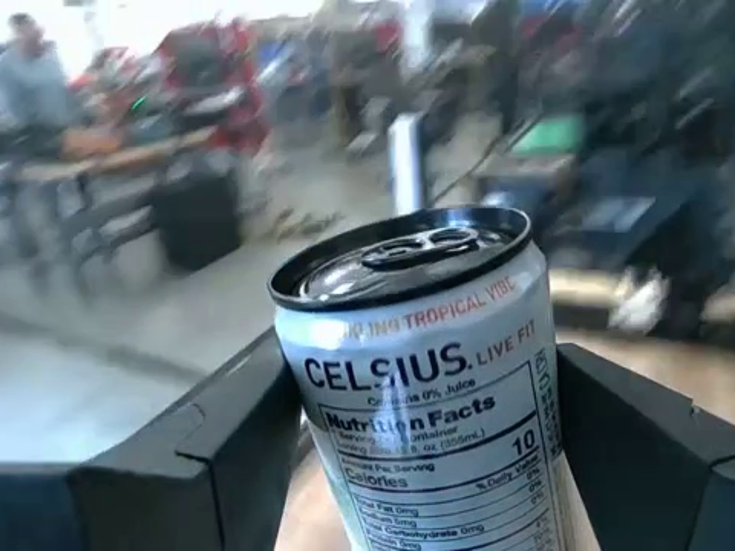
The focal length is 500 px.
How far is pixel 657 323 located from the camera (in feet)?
2.130

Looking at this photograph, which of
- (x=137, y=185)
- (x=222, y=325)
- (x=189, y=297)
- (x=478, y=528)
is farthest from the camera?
(x=137, y=185)

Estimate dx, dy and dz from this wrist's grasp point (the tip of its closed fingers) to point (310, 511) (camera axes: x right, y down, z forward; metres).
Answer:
(-0.070, 0.207, 0.365)

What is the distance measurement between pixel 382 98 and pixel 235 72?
1386 millimetres

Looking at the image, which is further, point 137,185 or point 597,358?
point 137,185

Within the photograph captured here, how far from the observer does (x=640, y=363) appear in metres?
0.607

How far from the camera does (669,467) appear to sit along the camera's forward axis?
66 millimetres

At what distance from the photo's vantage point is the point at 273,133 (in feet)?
16.327

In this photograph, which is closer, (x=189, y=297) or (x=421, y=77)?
(x=189, y=297)

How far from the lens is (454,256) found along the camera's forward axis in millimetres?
94

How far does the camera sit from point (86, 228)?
11.114ft

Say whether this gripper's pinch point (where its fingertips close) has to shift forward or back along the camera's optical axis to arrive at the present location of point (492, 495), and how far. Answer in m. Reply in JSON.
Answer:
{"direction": "back", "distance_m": 0.021}

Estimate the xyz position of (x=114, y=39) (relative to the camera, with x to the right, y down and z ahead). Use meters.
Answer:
(-1.966, -1.839, 3.931)

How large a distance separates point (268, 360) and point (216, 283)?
342.5 cm

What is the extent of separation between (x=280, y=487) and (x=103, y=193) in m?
3.891

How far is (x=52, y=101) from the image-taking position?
12.168ft

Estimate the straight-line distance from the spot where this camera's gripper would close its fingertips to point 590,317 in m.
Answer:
0.660

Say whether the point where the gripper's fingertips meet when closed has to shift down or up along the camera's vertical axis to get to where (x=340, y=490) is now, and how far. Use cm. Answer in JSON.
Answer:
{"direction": "down", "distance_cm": 2.2}

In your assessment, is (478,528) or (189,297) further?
(189,297)

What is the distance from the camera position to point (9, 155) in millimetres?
3703

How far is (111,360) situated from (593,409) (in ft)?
9.549

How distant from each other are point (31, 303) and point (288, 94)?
112.48 inches

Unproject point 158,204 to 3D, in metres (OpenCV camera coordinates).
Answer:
(-1.372, -0.468, 3.323)

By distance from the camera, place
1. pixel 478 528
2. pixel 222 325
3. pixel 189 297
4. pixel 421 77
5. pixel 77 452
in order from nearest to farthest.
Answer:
pixel 478 528, pixel 77 452, pixel 222 325, pixel 189 297, pixel 421 77

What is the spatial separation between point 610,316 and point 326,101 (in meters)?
4.662

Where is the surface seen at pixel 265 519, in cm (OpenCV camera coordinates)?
(-1.7, 4.0, 8.2)

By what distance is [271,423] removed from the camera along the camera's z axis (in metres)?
0.082
